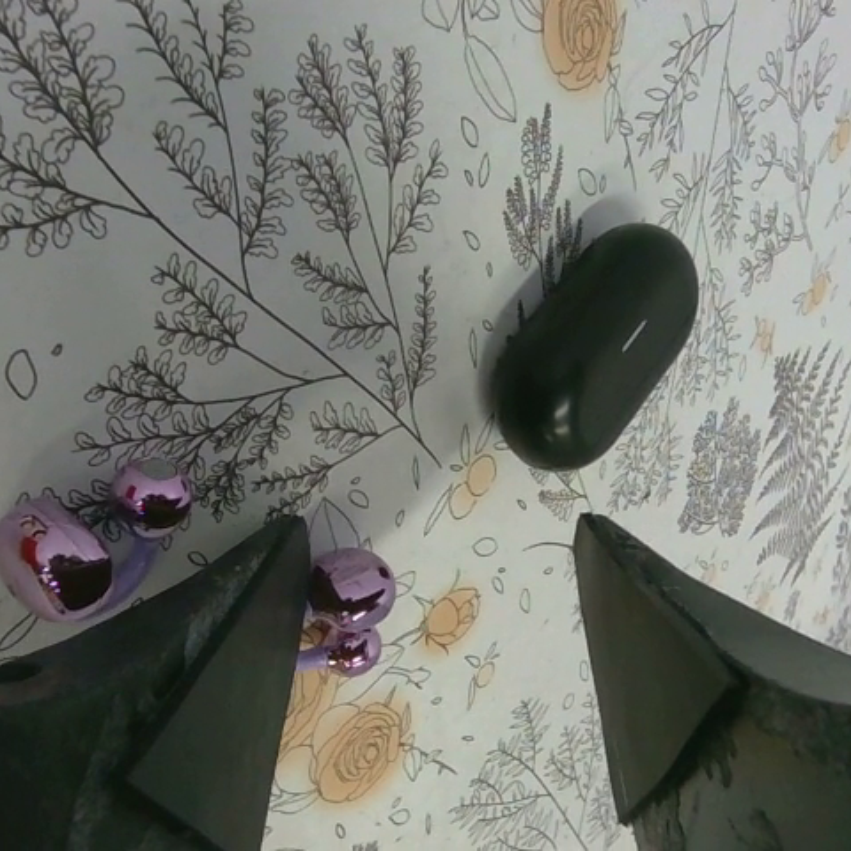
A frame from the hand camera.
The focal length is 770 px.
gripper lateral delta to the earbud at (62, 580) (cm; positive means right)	-5.1
